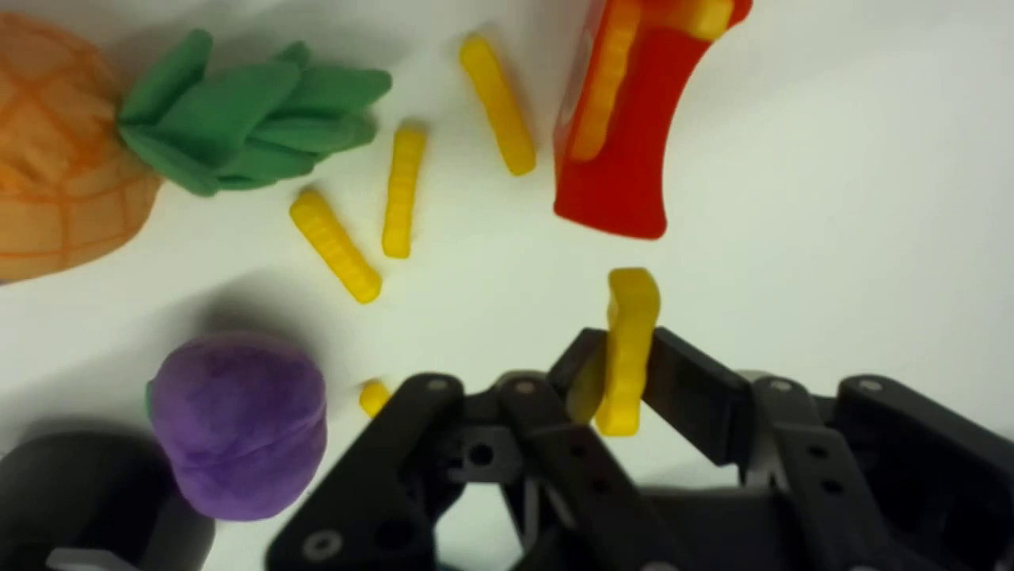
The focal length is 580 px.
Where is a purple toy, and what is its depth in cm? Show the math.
Position in the image: (242, 428)
Opposite edges: (233, 335), (242, 521)
Apparent size = √((242 - 233)² + (521 - 335)²) = 186 px
Actual size ≈ 7.8 cm
Distance from the camera = focal length · actual size / apparent size = 580 · 7.8 / 186 = 24.3 cm
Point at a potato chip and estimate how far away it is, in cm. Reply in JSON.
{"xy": [630, 306], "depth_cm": 14.7}
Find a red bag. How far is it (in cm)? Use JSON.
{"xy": [626, 175], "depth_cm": 18.7}
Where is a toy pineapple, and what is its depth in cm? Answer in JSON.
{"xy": [71, 158], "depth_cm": 16.5}
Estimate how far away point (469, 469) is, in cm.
10.1
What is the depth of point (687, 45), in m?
0.165
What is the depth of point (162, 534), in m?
0.266
